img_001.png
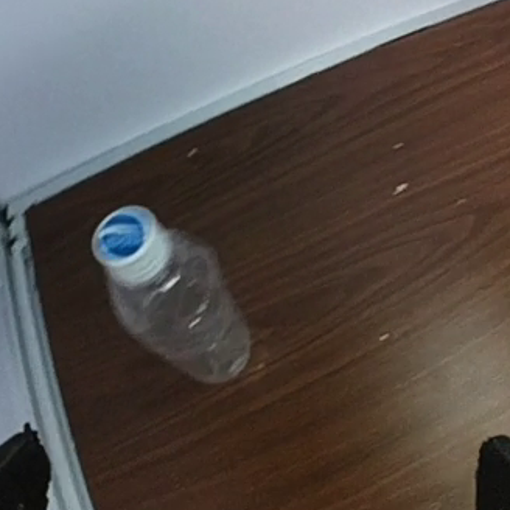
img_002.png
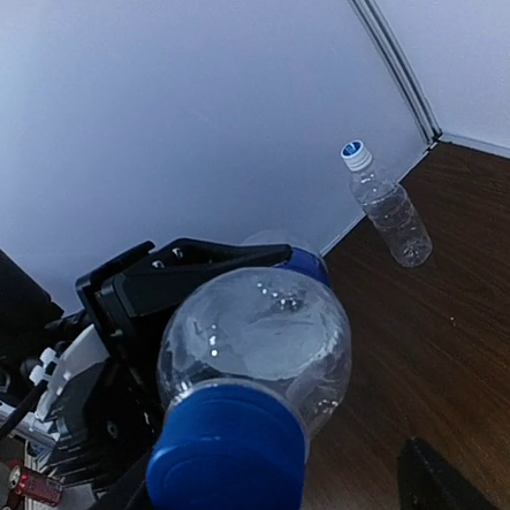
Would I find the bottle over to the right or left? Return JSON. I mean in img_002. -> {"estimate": "right"}
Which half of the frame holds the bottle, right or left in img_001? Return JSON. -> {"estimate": "left"}
